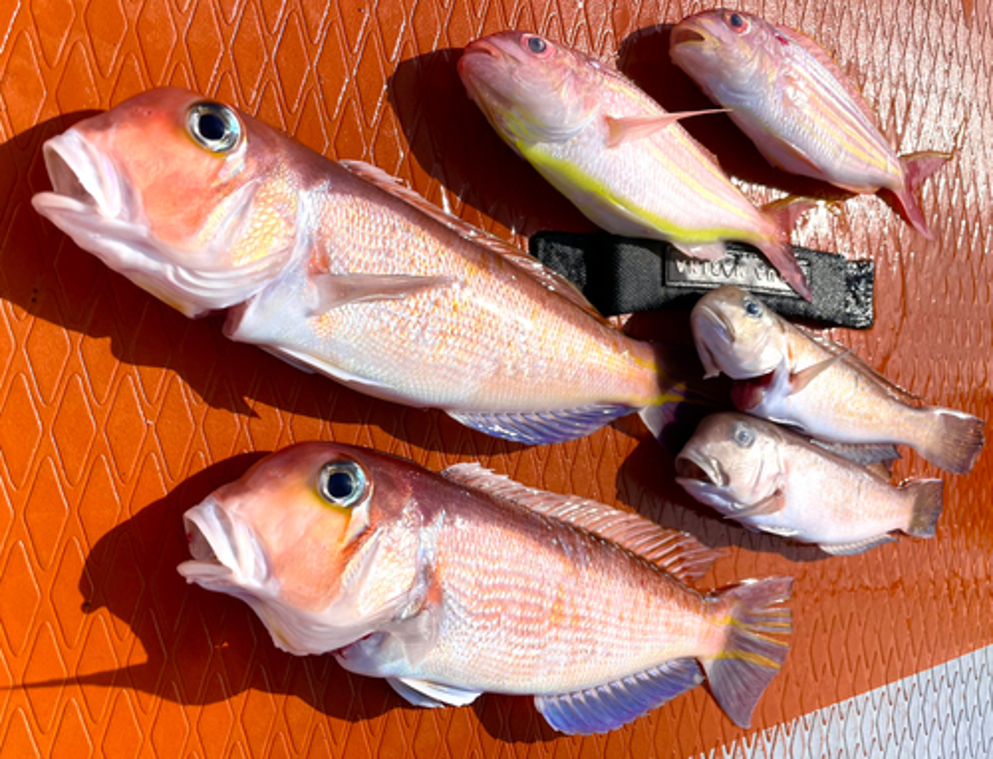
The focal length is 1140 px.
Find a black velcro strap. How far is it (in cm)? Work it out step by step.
Position in the image: (692, 277)
Edges: (533, 253), (870, 293)
Span in pixels = √((870 − 533)² + (293 − 253)²) = 339 px
Real span ≈ 20.0 cm
Distance from the camera = focal length × real span ÷ span in pixels = 1140 × 20.0 ÷ 339 = 67.3 cm
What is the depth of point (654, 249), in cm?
66.4
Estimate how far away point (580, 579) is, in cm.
55.0
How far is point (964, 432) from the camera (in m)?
0.745
